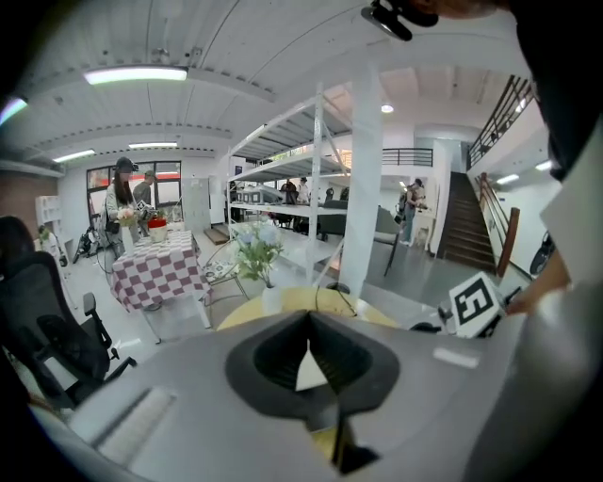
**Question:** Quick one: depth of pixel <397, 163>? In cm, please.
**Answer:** 536.5 cm.

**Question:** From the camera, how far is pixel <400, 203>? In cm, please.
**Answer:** 289.1 cm.

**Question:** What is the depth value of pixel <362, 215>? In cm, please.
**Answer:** 120.9 cm.

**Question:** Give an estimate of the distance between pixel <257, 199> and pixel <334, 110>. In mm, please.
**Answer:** 1298 mm.

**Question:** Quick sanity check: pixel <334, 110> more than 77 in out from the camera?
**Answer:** No.

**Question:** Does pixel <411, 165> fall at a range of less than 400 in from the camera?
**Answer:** Yes.

